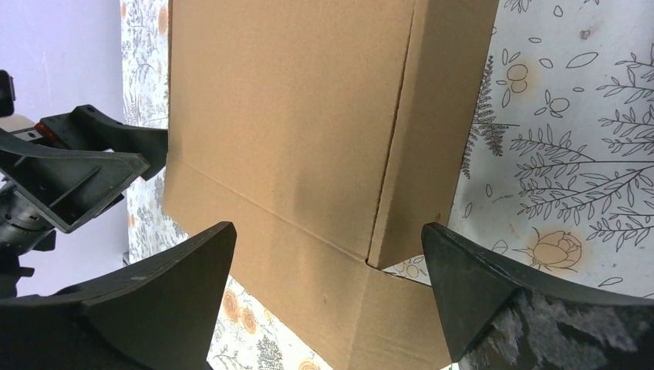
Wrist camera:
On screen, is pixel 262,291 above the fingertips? no
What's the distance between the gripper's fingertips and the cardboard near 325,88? 6.7 cm
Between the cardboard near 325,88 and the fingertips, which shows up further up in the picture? the cardboard near 325,88
